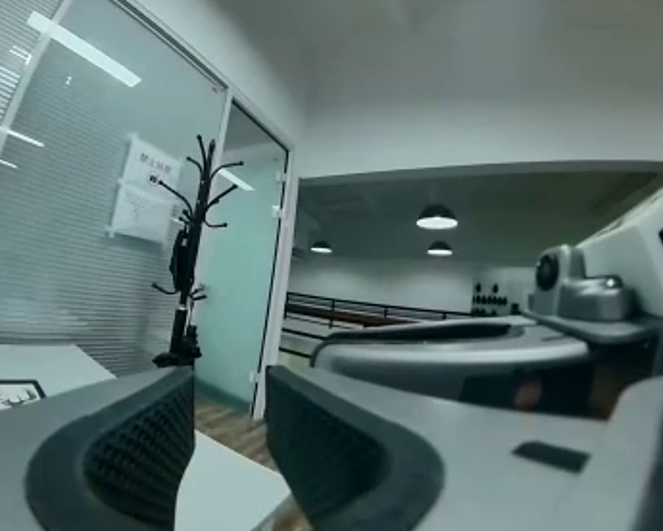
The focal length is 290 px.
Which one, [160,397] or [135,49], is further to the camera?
[135,49]

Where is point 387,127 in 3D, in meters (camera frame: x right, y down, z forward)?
(0.498, -1.081, 2.260)

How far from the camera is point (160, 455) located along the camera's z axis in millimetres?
81

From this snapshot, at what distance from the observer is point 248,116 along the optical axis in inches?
72.83

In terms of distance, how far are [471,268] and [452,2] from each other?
14.188ft

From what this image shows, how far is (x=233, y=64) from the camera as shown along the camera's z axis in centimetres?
157.1

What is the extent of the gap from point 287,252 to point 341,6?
233.6 cm

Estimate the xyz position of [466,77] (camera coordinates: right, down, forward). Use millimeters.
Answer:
(1159, -1394, 2059)

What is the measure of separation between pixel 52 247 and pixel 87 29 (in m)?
0.970

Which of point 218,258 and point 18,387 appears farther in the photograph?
point 218,258

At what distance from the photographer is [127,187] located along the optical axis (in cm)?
99.6

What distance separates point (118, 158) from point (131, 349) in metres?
0.892

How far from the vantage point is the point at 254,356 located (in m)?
2.155

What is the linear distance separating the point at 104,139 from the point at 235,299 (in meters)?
1.358

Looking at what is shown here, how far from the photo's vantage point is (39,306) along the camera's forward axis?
2.294ft

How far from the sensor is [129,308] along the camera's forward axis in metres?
1.084

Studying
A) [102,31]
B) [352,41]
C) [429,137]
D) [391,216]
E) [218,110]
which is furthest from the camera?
[391,216]

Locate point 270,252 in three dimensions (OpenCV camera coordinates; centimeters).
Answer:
(-47.6, -9.3, 226.1)

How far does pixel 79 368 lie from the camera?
0.674m

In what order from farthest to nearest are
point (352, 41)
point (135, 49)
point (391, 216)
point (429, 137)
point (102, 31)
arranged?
point (391, 216) → point (352, 41) → point (429, 137) → point (135, 49) → point (102, 31)

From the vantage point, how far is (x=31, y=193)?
62.3 centimetres

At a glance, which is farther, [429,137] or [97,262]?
[429,137]

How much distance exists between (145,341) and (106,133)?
997mm
